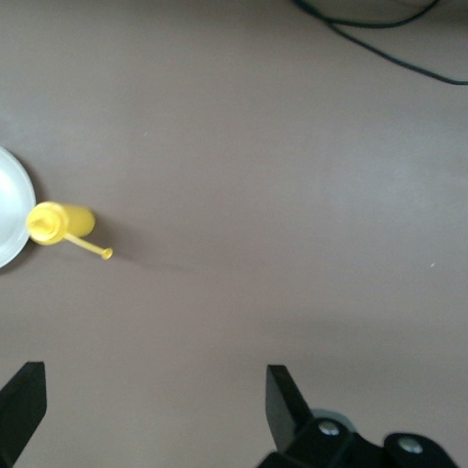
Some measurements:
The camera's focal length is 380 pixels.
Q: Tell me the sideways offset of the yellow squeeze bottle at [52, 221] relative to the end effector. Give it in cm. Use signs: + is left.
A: 13.4
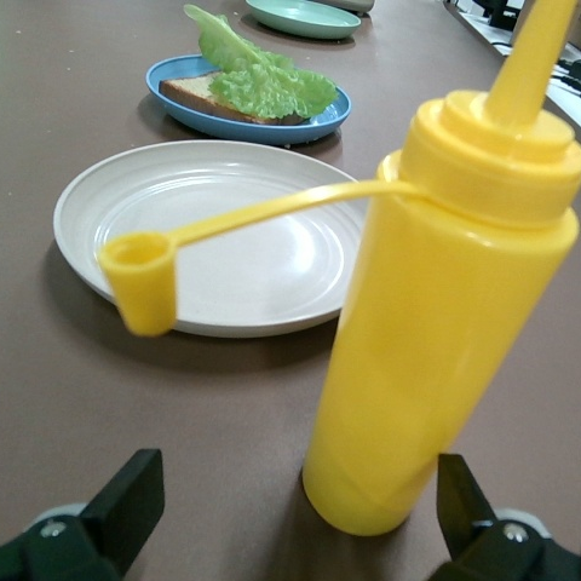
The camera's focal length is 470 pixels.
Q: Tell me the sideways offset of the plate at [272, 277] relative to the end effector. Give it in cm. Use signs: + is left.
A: 2.4
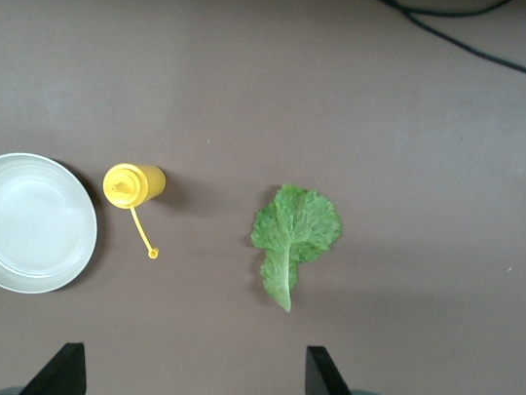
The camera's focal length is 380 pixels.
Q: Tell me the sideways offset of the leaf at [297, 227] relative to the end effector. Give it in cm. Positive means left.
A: -11.7
